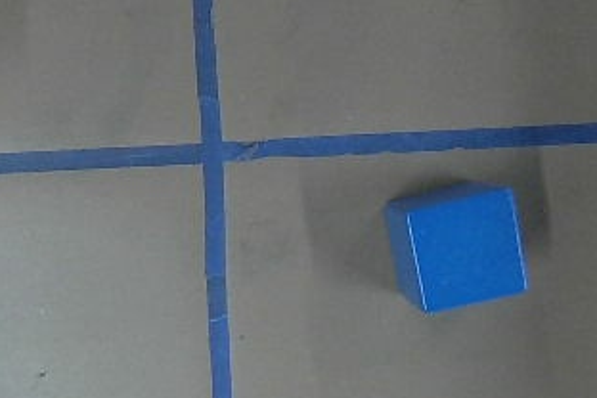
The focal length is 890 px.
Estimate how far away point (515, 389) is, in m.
0.47
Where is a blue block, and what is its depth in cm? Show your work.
Pixel: (456, 238)
Opposite edges: (396, 258), (519, 232)
Span in pixels = √((519 - 396)² + (258 - 232)²) = 126 px
Actual span ≈ 5.7 cm
Distance from the camera = focal length × actual span / span in pixels = 890 × 5.7 / 126 = 40.3 cm
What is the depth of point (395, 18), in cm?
43.2
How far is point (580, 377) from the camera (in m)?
0.47
